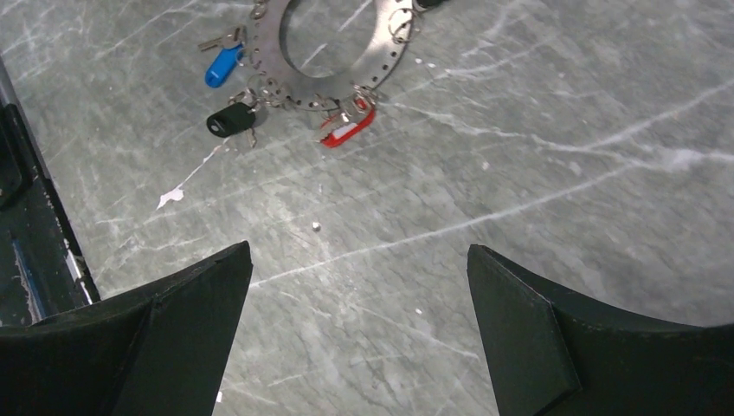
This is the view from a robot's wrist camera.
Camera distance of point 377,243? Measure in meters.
0.272 m.
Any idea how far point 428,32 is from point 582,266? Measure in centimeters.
19.3 cm.
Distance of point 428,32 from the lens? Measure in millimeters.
277 mm.
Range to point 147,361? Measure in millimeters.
81 mm.
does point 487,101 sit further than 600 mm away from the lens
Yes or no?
No.
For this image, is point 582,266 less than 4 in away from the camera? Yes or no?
No.
